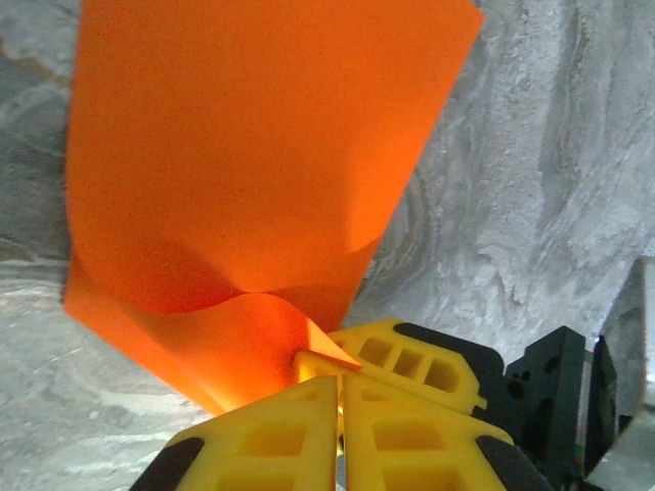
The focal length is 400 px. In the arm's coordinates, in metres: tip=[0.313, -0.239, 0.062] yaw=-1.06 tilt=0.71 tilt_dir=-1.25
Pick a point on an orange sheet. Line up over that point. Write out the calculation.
Orange sheet: at (249, 135)
Spot straight below the gripper: (240, 298)
Gap right in the image ≈ 0.009 m
Gap up in the image ≈ 0.049 m
Image right, in the arm's axes = (cos(yaw), sin(yaw)) = (cos(-1.06), sin(-1.06)) = (0.489, -0.872)
Image up, in the arm's axes = (-sin(yaw), cos(yaw)) = (0.872, 0.489)
Move = gap right × image right + gap up × image up = 0.009 × (0.489, -0.872) + 0.049 × (0.872, 0.489) = (0.047, 0.016) m
Goal = tip + move = (0.313, -0.239) + (0.047, 0.016) = (0.360, -0.223) m
Distance to move = √(0.047² + 0.016²) = 0.050 m
Already lined up (within 0.02 m)? 0.050 ≥ 0.02, so no
